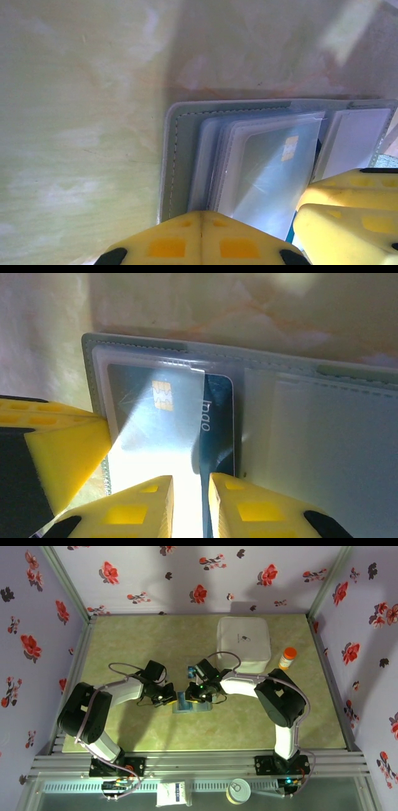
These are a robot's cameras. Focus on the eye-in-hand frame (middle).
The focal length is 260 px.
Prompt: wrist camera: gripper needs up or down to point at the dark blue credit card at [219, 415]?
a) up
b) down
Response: a) up

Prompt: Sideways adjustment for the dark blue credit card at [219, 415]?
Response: Right 0.9 cm

